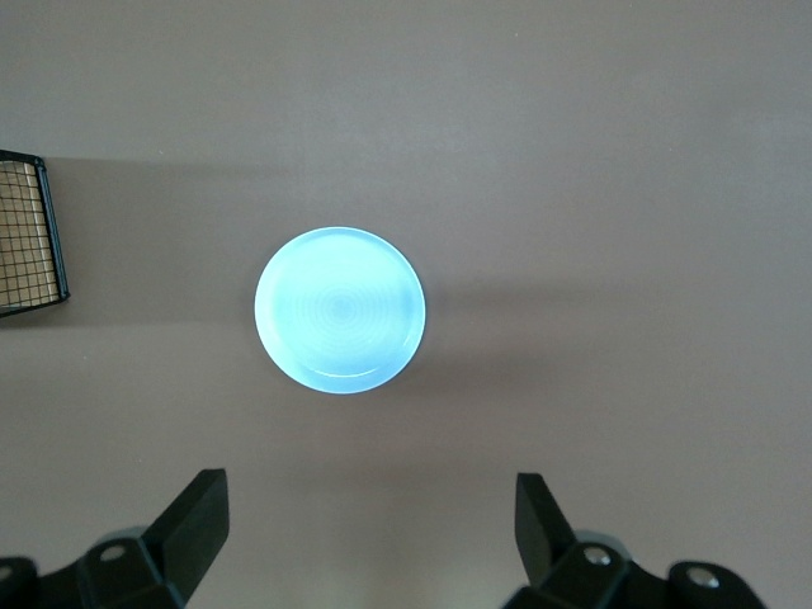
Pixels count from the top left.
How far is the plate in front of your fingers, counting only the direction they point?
38.9 centimetres
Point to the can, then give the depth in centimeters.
Not in the image
